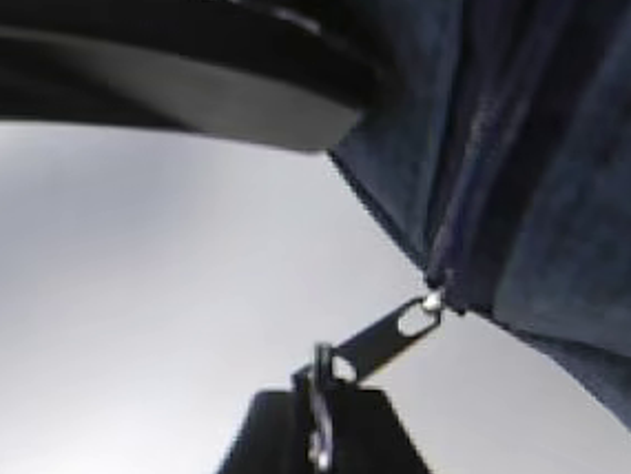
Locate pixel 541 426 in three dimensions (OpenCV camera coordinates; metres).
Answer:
(0.049, 0.041, 0.236)

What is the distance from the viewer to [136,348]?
0.859ft

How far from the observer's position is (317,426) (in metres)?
0.104

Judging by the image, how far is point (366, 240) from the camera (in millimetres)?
249

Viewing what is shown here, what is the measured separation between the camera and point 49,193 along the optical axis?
0.931 ft

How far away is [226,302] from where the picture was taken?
0.851 ft

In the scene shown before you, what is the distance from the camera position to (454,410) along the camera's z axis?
24.3 cm

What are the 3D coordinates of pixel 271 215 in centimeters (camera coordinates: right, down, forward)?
(-1.1, -0.5, 26.2)

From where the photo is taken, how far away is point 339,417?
10.5 cm

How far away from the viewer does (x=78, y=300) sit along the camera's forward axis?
27.1 cm

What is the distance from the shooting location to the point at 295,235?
25.8 centimetres

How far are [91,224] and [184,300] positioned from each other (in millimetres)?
34

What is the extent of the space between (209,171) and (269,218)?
0.072 ft

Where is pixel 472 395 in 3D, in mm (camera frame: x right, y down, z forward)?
(35, 35, 242)
